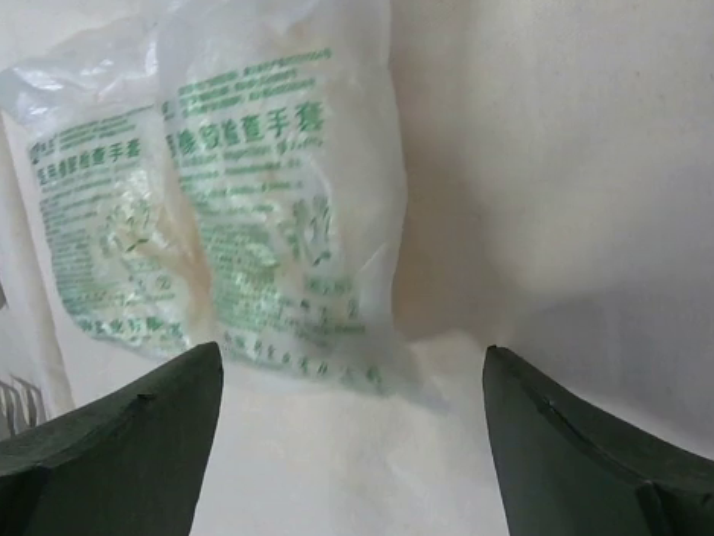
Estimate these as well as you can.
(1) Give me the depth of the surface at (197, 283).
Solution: 19.6 cm
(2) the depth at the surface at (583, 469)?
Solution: 7.8 cm
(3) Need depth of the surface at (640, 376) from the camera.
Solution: 13.5 cm
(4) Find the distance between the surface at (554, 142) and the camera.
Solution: 13.3 cm
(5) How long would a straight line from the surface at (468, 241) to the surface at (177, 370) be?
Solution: 7.7 cm
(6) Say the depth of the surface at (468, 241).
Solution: 15.2 cm
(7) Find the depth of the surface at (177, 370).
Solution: 12.2 cm
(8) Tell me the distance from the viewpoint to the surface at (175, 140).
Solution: 16.1 cm
